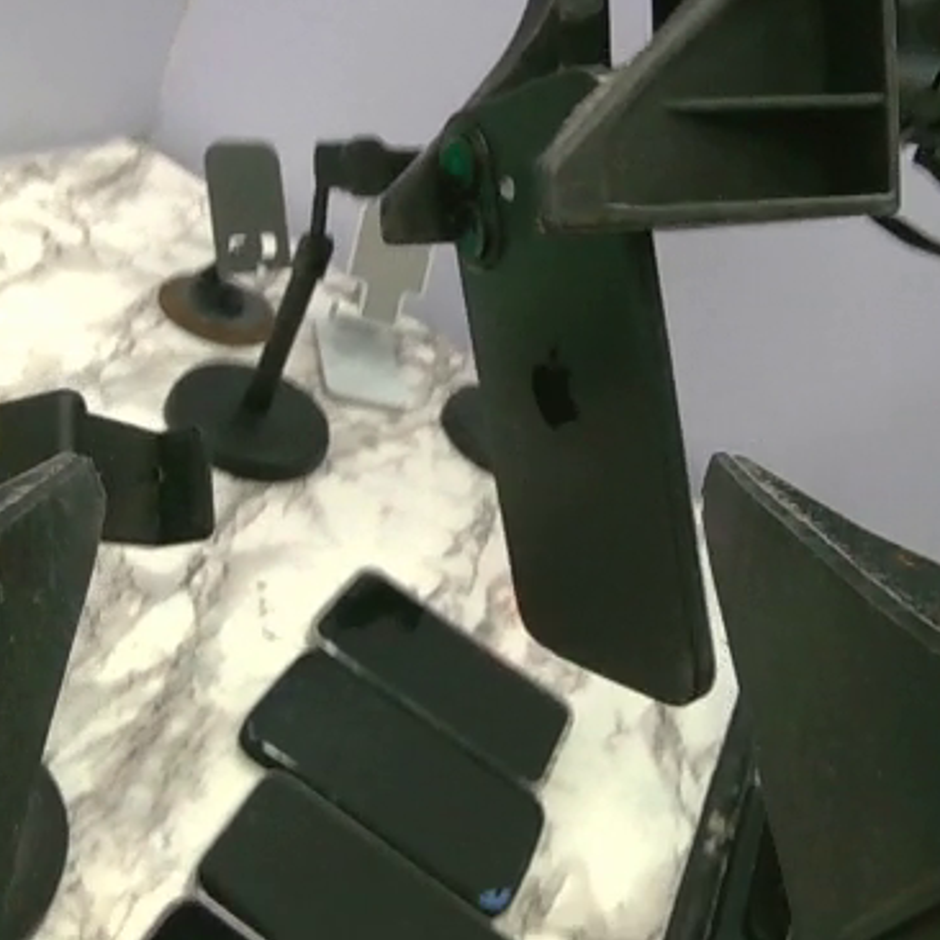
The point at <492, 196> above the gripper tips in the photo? Yes.
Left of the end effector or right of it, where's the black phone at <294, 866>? Left.
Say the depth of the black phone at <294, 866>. 43.1 centimetres.
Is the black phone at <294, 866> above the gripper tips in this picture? No.
